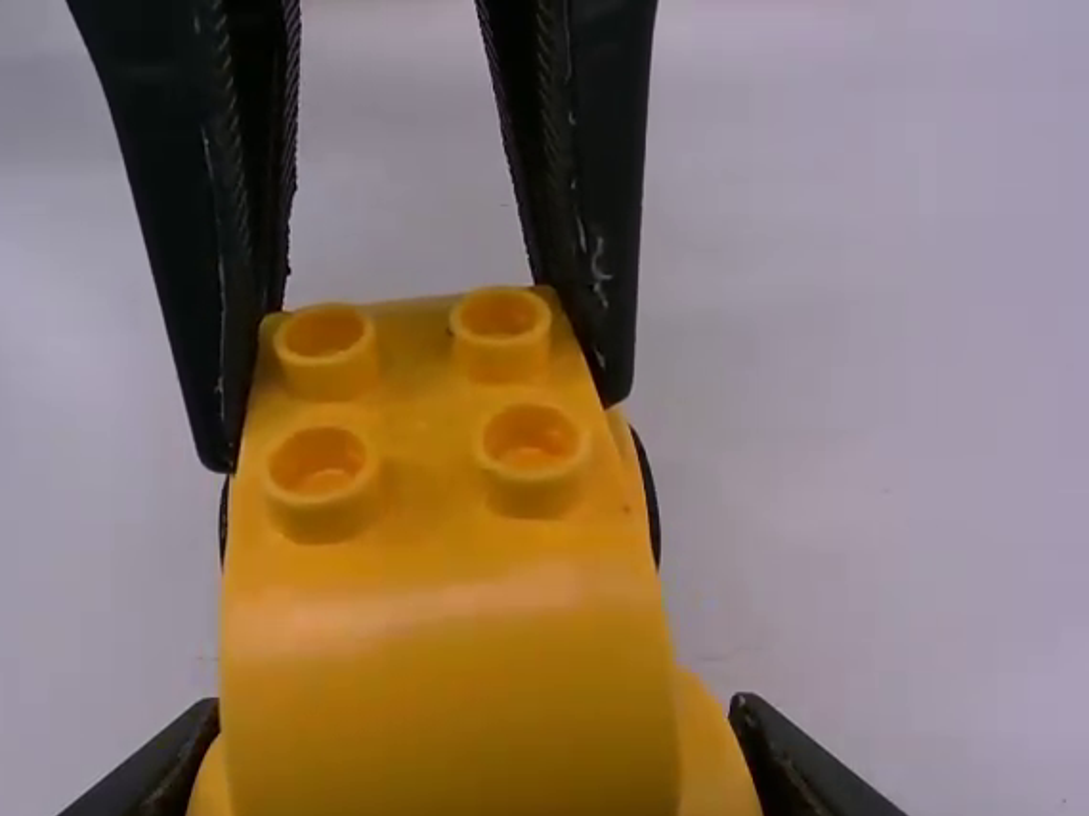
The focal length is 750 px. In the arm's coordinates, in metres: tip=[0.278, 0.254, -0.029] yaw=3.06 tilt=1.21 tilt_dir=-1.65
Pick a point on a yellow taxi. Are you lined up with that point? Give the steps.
Yellow taxi: pixel (449, 708)
Spot straight below the gripper: (485, 742)
Error right in the image ~ -0.001 m
Error up in the image ~ -0.014 m, after correcting for the viewing angle (in raw pixels, the point is above the landing spot)
Image right, in the arm's axes = (cos(yaw), sin(yaw)) = (cos(3.06), sin(3.06)) = (-0.997, 0.082)
Image up, in the arm's axes = (-sin(yaw), cos(yaw)) = (-0.082, -0.997)
Move = error right * image right + error up * image up = -0.001 * (-0.997, 0.082) + (-0.014) * (-0.082, -0.997) = (0.002, 0.014) m
Target = tip + move = (0.278, 0.254) + (0.002, 0.014) = (0.280, 0.268) m
Distance to move = sqrt(0.002**2 + 0.014**2) = 0.014 m
Lined up (within 0.02 m)? 0.014 < 0.02, so yes
